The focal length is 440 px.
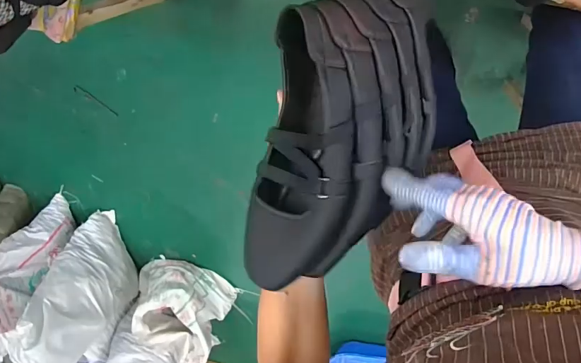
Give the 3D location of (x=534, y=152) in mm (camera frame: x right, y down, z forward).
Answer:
(302, -33, 478)

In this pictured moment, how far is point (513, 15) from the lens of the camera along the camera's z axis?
106.8cm

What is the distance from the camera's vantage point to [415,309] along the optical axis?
15.22 inches

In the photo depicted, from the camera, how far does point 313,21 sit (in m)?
0.306

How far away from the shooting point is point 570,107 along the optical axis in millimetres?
518

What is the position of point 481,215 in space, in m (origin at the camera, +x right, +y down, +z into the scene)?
(0.129, 0.025, 0.276)

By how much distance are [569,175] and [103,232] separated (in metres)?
1.730

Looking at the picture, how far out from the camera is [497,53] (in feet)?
3.759

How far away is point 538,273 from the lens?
0.839ft

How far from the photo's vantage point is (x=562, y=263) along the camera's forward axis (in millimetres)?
249

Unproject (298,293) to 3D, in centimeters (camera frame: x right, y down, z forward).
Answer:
(0.5, 10.7, 40.9)

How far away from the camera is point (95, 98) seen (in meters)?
1.488

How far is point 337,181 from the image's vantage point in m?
0.328
